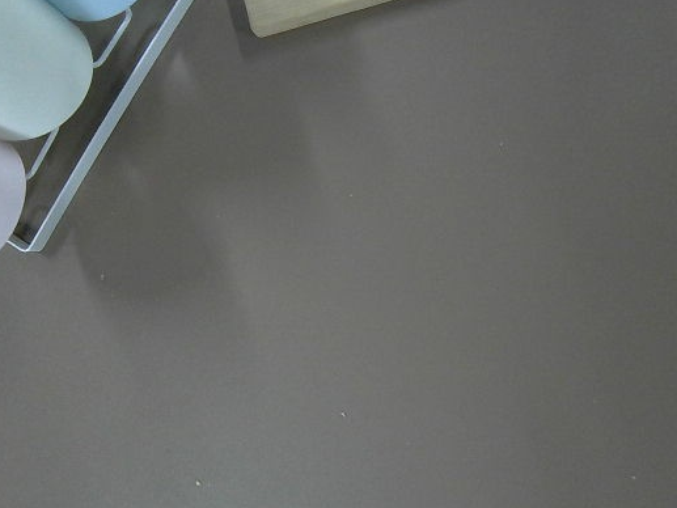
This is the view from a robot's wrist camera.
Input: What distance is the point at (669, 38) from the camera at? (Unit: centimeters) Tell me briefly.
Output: From the lens, the point at (669, 38) is about 36.9 centimeters away.
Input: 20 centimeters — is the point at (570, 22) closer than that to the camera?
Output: Nope.
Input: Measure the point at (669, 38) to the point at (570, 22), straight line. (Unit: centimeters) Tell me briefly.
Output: Between the point at (669, 38) and the point at (570, 22), the distance is 6.1 centimeters.
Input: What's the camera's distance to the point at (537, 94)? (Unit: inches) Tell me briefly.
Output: The estimated depth of the point at (537, 94) from the camera is 14.9 inches.
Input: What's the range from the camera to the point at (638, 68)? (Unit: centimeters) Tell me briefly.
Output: In this image, the depth of the point at (638, 68) is roughly 37.1 centimeters.
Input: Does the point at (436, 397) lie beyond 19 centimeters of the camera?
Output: Yep.
